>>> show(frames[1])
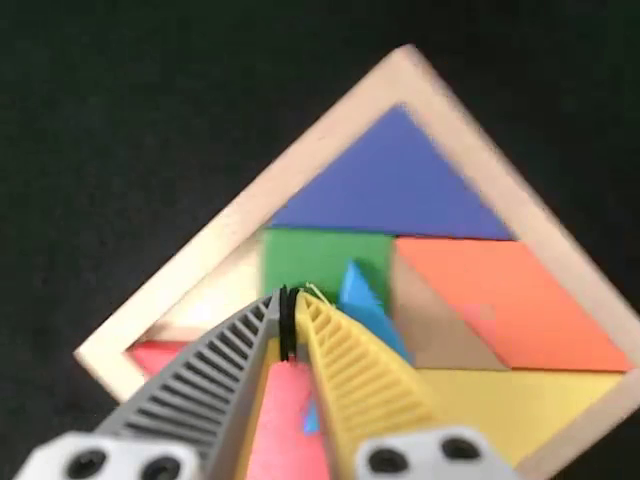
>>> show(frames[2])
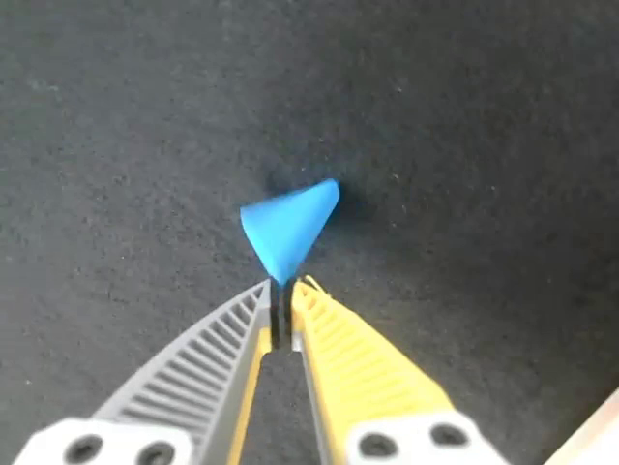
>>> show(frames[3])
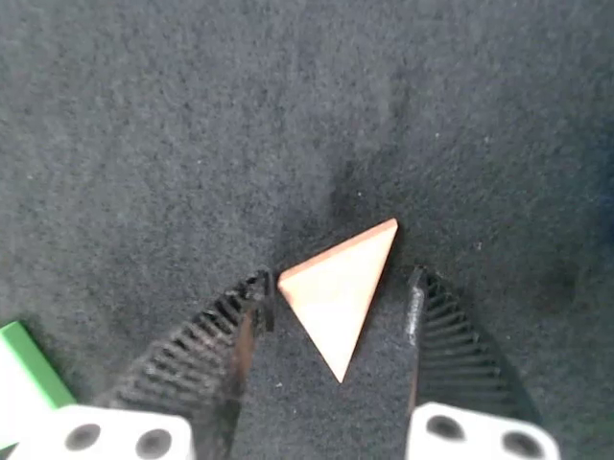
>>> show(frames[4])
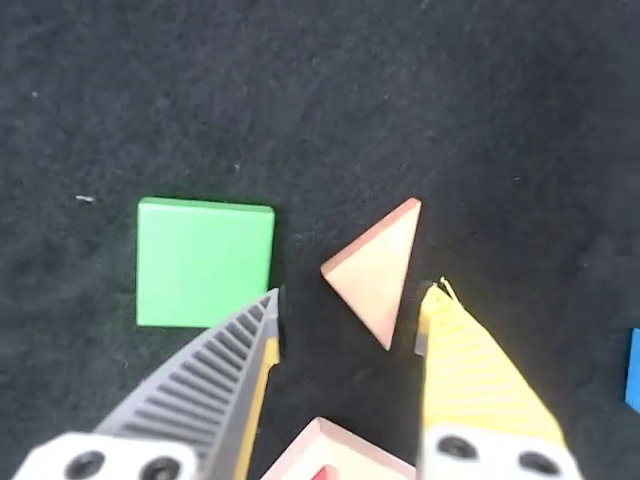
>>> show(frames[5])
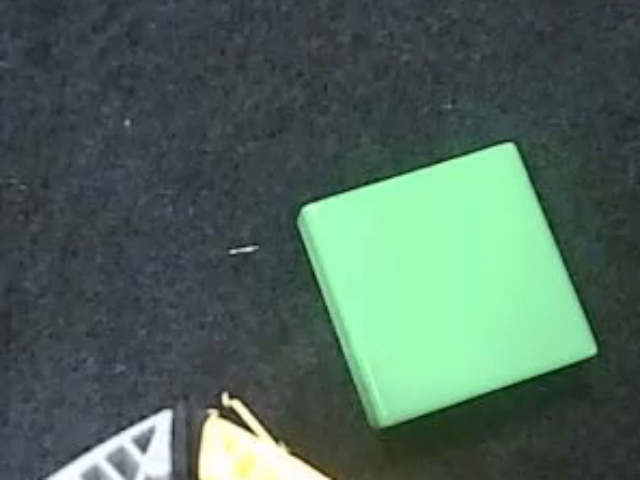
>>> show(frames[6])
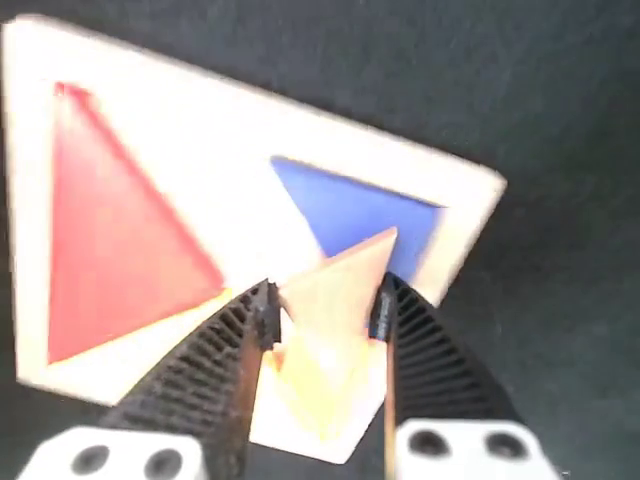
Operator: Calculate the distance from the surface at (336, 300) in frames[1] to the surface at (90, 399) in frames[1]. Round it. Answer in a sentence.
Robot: The estimated distance from the surface at (90, 399) in frames[1] to the surface at (336, 300) in frames[1] is 8 centimeters.
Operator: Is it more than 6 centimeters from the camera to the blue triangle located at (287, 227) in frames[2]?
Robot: Yes.
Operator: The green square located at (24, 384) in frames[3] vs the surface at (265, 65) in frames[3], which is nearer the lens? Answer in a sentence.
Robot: Out of the green square located at (24, 384) in frames[3] and the surface at (265, 65) in frames[3], closest to the camera is the surface at (265, 65) in frames[3].
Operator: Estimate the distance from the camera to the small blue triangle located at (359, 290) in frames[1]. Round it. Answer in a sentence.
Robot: The distance from the camera to the small blue triangle located at (359, 290) in frames[1] comes out to 12 centimeters.
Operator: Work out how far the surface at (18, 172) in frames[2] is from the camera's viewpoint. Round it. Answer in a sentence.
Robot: The surface at (18, 172) in frames[2] lies at roughly 18 centimeters from the camera.
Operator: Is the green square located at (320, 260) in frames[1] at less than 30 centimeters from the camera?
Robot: Yes.
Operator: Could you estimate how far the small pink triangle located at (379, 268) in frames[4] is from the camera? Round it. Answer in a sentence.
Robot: The distance between the lens and the small pink triangle located at (379, 268) in frames[4] is 14 centimeters.
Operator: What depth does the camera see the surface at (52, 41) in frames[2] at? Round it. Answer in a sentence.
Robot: Measured from the camera, the surface at (52, 41) in frames[2] is 16 centimeters away.
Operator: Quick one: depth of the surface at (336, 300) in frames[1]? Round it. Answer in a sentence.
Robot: Seen from the camera, the surface at (336, 300) in frames[1] lies at a depth of 13 centimeters.
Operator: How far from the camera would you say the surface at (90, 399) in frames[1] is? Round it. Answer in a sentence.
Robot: Judging by eye, the surface at (90, 399) in frames[1] is 14 centimeters from the camera.
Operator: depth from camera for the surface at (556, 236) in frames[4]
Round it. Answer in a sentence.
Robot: The range from the camera to the surface at (556, 236) in frames[4] is 14 centimeters.
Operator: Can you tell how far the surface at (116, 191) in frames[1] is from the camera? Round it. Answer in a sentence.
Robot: In camera coordinates, the surface at (116, 191) in frames[1] has a depth of 13 centimeters.
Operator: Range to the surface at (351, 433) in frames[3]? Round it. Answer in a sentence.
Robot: The depth of the surface at (351, 433) in frames[3] is 14 centimeters.
